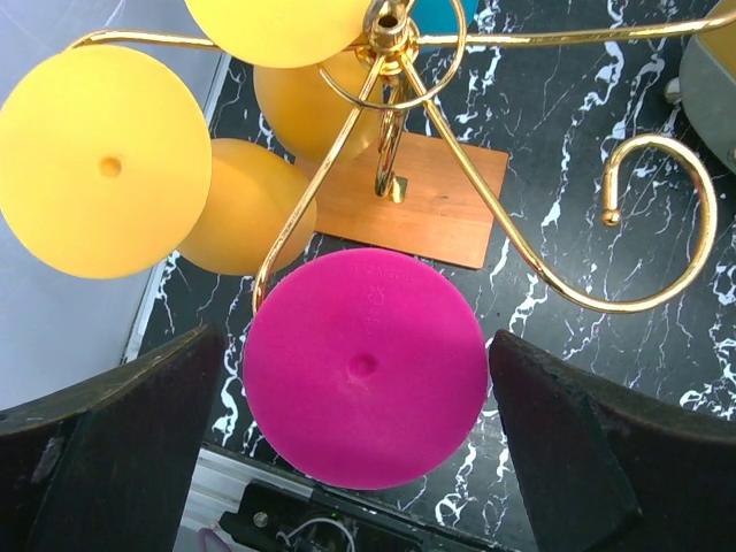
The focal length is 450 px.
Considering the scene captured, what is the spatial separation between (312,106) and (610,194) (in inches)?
6.41

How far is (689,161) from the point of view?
13.7 centimetres

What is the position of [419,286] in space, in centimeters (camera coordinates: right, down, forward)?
(1.8, 0.2, 13.5)

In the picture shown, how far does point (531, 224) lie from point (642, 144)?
0.340 metres

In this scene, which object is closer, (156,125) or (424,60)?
(156,125)

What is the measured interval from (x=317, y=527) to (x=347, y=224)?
0.306 metres

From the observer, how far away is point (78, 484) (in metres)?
0.074

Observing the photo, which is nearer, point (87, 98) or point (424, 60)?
point (87, 98)

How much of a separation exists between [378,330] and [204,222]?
111 millimetres

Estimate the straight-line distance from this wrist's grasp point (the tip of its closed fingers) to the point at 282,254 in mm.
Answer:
135

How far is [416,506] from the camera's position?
1.542 ft

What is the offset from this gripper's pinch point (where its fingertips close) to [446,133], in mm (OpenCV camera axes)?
(33, -71, 11)

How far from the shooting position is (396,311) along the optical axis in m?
0.136

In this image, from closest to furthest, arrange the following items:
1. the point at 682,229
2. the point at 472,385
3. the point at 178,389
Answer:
the point at 178,389 < the point at 472,385 < the point at 682,229

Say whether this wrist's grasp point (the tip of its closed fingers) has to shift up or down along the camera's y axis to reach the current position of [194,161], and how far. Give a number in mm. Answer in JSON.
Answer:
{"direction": "up", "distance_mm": 56}

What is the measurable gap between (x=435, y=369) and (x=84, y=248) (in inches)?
4.67

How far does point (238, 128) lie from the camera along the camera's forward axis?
494mm

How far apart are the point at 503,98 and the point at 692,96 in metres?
0.167

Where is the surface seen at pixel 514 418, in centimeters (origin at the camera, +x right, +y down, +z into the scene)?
(4.3, 3.8, 12.4)

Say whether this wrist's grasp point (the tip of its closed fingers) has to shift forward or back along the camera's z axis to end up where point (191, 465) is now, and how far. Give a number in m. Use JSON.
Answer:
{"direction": "back", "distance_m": 0.026}

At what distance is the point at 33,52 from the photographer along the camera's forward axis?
12.07 inches

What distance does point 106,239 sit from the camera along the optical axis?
0.145 metres

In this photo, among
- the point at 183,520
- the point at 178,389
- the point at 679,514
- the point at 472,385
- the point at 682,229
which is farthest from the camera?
the point at 183,520

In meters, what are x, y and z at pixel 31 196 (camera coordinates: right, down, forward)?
(-0.107, -0.027, 0.145)

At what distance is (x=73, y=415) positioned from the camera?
2.95 inches

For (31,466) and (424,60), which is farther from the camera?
(424,60)

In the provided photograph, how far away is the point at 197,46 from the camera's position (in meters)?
0.160
